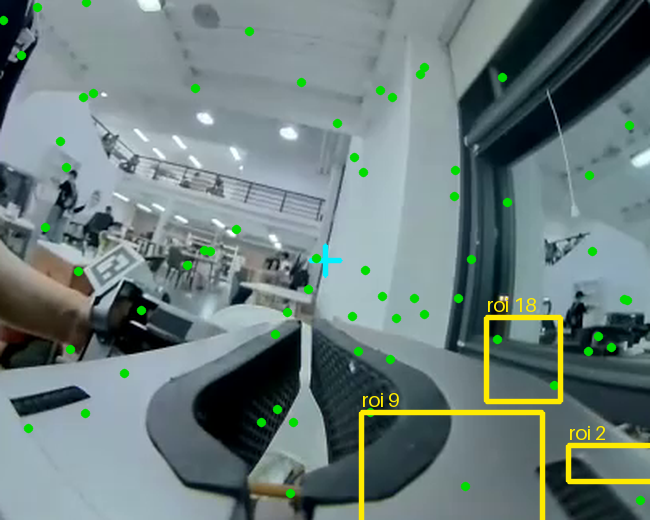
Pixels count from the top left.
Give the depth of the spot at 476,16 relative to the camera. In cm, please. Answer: 66 centimetres
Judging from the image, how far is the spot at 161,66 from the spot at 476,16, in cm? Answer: 291 centimetres
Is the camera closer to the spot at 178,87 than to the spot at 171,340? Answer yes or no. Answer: no
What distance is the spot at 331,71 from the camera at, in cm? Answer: 171 centimetres
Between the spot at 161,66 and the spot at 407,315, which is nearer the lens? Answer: the spot at 407,315
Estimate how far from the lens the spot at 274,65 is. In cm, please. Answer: 171 centimetres
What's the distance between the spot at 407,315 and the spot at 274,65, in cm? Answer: 224 centimetres
